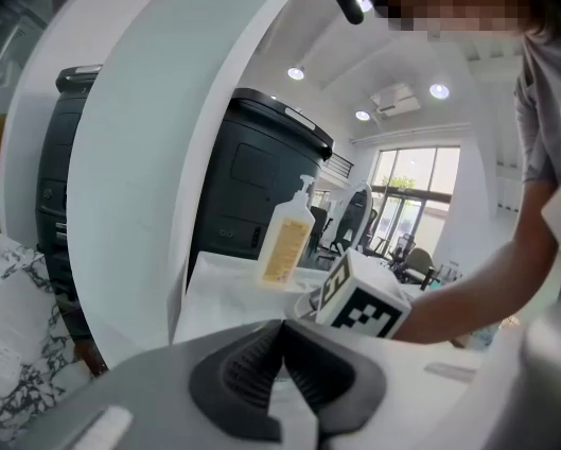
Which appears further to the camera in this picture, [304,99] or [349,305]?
[304,99]

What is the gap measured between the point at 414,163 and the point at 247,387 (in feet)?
22.590

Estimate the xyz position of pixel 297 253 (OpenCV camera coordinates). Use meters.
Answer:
(0.045, 0.074, 0.412)

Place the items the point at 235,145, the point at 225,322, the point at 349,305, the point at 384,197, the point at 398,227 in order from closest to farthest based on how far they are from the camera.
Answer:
the point at 349,305 < the point at 225,322 < the point at 235,145 < the point at 398,227 < the point at 384,197

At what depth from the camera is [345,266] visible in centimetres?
14.9

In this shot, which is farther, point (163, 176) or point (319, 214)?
point (319, 214)

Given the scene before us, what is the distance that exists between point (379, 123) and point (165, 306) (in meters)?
7.593

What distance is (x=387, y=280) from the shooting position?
136mm

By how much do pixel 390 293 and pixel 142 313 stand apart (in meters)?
0.403

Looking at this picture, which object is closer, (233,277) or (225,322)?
(225,322)

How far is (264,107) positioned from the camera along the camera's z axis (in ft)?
1.533

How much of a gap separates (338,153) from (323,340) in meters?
7.508

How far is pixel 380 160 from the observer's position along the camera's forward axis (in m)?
5.884

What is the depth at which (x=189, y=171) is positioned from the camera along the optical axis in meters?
0.244

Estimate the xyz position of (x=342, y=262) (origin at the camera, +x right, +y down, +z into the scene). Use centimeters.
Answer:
(6.8, 4.1, 16.7)

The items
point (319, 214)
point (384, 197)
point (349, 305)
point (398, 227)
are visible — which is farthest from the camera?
point (384, 197)

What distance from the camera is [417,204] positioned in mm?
4325

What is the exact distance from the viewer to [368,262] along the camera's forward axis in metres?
0.158

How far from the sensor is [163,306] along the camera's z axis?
9.45 inches

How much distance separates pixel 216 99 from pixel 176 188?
7.47 inches

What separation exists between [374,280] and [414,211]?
6071 millimetres

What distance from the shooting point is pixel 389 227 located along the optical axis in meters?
5.061

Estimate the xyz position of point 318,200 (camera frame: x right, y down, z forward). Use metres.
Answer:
(1.643, -1.089, 6.805)
